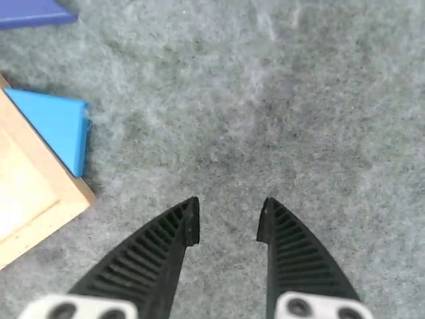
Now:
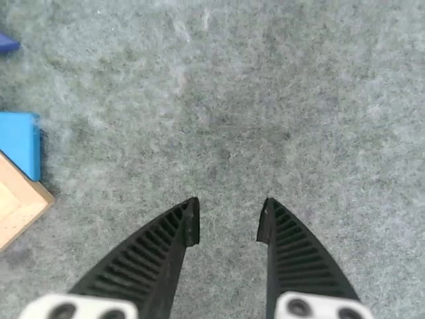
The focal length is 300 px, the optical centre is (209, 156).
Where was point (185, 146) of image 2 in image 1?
[247, 159]
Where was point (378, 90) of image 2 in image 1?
out of view
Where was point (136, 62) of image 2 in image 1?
[206, 56]
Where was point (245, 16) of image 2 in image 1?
[340, 17]
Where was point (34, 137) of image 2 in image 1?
[82, 128]
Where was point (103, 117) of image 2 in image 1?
[160, 115]
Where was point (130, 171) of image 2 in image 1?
[182, 180]
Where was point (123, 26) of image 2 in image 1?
[196, 11]
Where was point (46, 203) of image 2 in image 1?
[86, 203]
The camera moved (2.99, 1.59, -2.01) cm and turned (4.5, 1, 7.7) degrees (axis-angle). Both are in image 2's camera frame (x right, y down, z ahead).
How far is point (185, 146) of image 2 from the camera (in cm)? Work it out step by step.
Same point in image 1: (247, 159)
Lens distortion: small
Corrected for the turn = (247, 159) rotated by (-4.5, -1, -7.7) degrees = (243, 178)
Shift in x = 243 − 185 = 58 px
Pixels from centre = 243 − 209 = 34 px
Depth = (focal length × move right − pixels from centre × move ahead) / shift = (300 × 2.99 − 34 × (-2.01)) / 58 = (897 − (-68.34)) / 58 = 965.34 / 58 = 16.6 cm
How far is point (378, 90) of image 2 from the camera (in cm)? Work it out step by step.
Same point in image 1: out of view, so can't triangulate
Estimated depth ≈ 17.0 cm
